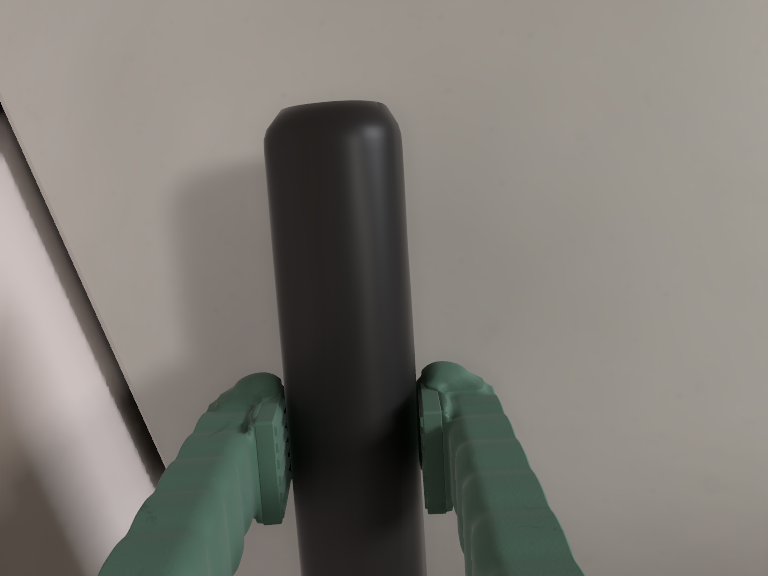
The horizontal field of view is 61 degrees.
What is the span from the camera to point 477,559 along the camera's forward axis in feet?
0.401

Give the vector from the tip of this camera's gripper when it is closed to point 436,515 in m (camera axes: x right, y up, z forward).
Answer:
(0.035, -0.060, 0.084)

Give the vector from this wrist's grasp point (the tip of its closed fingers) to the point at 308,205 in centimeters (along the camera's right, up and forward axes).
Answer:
(-1.3, 7.4, -3.1)

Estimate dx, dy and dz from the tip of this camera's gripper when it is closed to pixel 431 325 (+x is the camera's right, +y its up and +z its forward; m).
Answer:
(0.032, 0.032, 0.071)

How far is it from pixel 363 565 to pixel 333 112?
14.3cm

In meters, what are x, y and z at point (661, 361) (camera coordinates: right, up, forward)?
(0.120, -0.032, 0.283)

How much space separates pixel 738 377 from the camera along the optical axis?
0.279 meters

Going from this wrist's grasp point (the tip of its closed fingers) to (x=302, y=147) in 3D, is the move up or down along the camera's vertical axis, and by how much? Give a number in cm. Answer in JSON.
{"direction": "up", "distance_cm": 9.1}

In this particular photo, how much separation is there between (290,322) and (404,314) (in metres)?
0.037

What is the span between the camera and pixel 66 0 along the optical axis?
30.9cm

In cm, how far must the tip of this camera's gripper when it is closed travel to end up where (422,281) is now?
9.1

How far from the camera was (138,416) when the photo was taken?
1.147ft

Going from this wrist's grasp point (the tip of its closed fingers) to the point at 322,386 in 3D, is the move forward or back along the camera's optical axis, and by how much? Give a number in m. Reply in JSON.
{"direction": "back", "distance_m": 0.024}

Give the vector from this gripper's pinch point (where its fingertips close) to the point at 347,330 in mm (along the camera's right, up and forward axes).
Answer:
(-1, 36, -28)

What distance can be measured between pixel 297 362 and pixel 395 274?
1.65 inches

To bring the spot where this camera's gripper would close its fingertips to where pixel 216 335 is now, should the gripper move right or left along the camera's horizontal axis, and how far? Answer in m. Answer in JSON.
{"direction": "left", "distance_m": 0.072}

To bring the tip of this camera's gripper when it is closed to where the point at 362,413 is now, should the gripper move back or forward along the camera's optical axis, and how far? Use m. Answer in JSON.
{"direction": "back", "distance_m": 0.025}

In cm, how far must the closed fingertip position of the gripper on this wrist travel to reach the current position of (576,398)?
11.6

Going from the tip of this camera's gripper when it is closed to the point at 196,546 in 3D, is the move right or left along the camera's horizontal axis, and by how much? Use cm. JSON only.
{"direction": "left", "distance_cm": 2.7}

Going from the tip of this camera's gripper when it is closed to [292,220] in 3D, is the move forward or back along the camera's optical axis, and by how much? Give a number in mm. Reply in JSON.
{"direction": "back", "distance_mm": 28}
